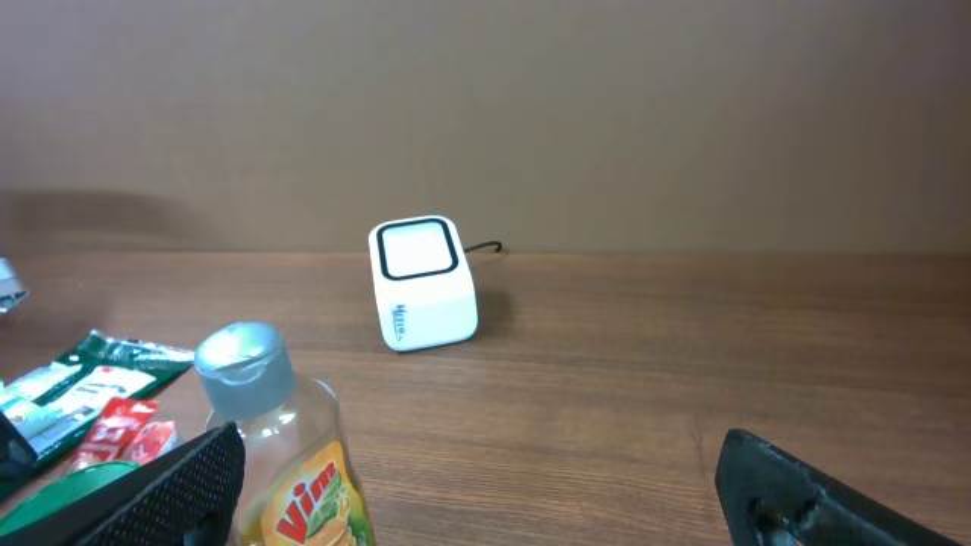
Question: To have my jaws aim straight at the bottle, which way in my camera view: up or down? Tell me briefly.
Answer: Down, as the camera sees it.

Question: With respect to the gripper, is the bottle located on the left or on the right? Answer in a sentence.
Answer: I'm going with left.

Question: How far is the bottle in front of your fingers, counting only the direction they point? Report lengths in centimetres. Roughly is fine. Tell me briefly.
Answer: Estimated 6 cm.

